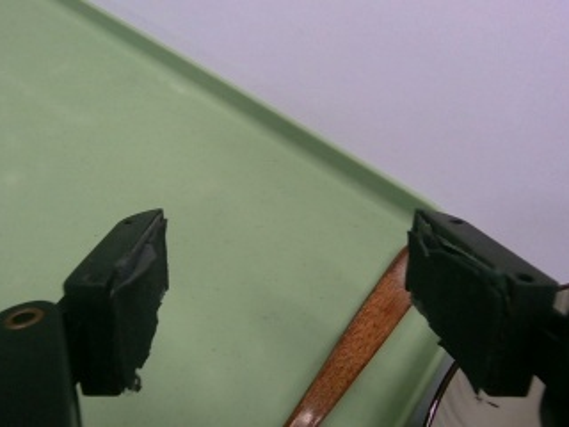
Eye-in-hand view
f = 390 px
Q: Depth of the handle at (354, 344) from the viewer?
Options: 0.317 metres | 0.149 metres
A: 0.149 metres
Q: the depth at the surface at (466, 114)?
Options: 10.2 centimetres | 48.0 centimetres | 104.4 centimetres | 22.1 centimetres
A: 22.1 centimetres
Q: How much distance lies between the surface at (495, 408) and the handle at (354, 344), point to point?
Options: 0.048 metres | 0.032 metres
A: 0.048 metres
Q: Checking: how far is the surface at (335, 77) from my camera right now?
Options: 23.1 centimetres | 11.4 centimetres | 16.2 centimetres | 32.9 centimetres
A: 23.1 centimetres
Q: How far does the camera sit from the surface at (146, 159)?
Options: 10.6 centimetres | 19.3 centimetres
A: 19.3 centimetres
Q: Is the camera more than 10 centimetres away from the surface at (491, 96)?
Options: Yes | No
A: Yes
